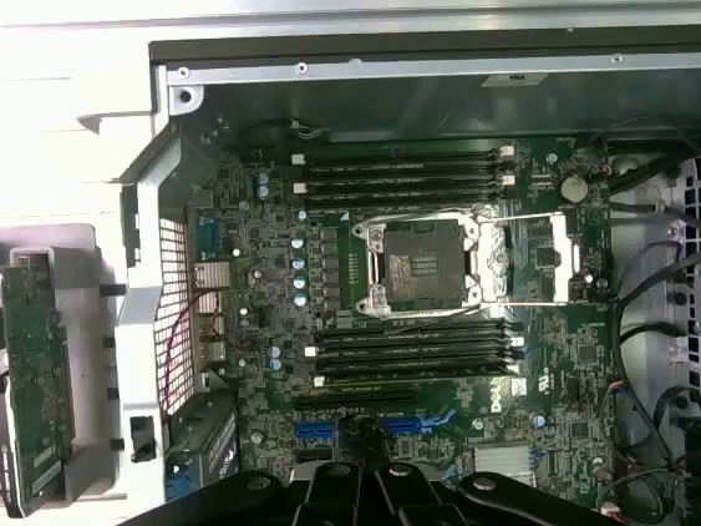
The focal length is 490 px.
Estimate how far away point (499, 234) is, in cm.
35.9
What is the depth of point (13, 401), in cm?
29.2
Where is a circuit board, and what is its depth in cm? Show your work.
Pixel: (417, 284)
Edge pixels: (199, 322), (606, 322)
Size in pixels = 606 − 199 = 407 px
Physical size ≈ 30.0 cm
Depth = focal length × physical size / size in pixels = 490 × 30.0 / 407 = 36.1 cm
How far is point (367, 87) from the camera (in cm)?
22.8
